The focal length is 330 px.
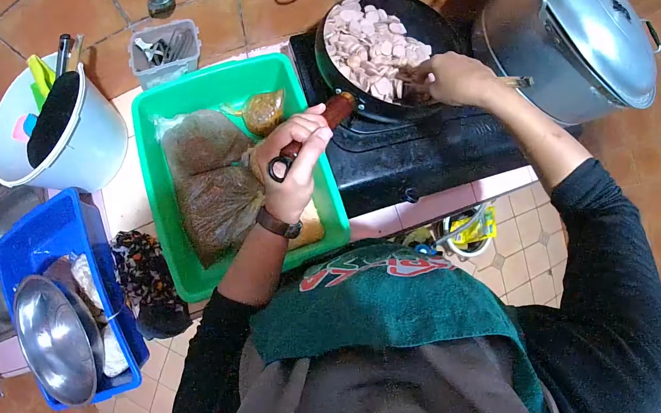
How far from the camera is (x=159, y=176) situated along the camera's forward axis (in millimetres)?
518

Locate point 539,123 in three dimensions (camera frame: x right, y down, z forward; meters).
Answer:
(0.233, -0.101, 0.304)

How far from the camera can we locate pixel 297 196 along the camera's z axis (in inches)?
13.46

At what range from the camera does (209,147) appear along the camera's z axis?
0.56 metres

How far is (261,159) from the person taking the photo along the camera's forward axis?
338mm

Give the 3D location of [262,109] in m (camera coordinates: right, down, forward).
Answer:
(-0.134, -0.190, 0.607)

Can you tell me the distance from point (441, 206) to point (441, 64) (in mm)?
385

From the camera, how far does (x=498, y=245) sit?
5.442 feet

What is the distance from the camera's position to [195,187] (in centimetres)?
56.0

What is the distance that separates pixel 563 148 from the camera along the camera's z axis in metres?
0.29

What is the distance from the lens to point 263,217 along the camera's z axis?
37.4cm

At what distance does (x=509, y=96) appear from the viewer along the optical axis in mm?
318

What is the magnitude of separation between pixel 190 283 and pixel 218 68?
1.291ft

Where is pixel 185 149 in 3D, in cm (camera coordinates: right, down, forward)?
(-26.2, -10.7, 54.2)
